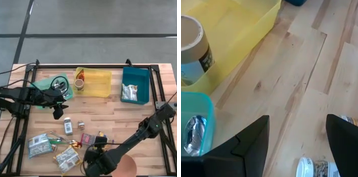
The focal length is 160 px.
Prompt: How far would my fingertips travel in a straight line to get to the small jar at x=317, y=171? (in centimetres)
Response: 14.3 centimeters.

